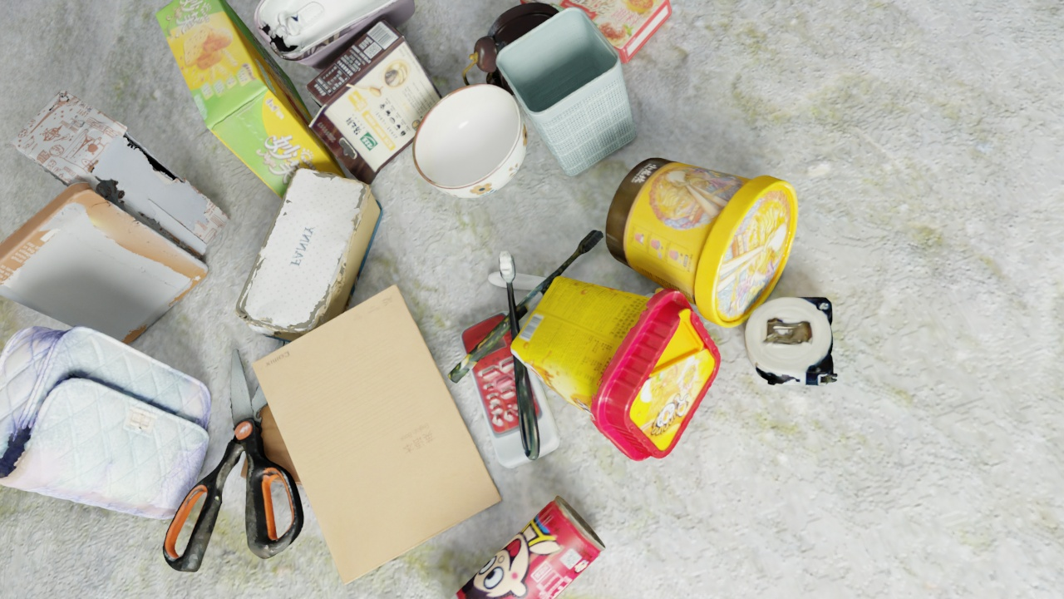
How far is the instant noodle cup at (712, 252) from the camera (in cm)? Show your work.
Endpoints: (610, 203), (786, 262)
Physical span ≈ 14.8 cm
Span in pixels = sqrt((786 - 610)^2 + (262 - 203)^2) = 186 px
Focal length ≈ 760 px
Depth = focal length * physical span / span in pixels = 760 * 14.8 / 186 = 60.5 cm
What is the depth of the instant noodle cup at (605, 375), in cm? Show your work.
Endpoints: (549, 285), (694, 414)
Physical span ≈ 15.0 cm
Span in pixels = sqrt((694 - 549)^2 + (414 - 285)^2) = 194 px
Depth = focal length * physical span / span in pixels = 760 * 15.0 / 194 = 58.8 cm
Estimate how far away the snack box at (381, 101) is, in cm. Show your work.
Endpoints: (324, 144), (417, 57)
Physical span ≈ 12.9 cm
Span in pixels = sqrt((417 - 324)^2 + (144 - 57)^2) = 127 px
Depth = focal length * physical span / span in pixels = 760 * 12.9 / 127 = 77.2 cm
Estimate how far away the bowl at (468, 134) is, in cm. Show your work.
Endpoints: (468, 85), (468, 198)
Physical span ≈ 10.9 cm
Span in pixels = 198 - 85 = 113 px
Depth = focal length * physical span / span in pixels = 760 * 10.9 / 113 = 73.3 cm
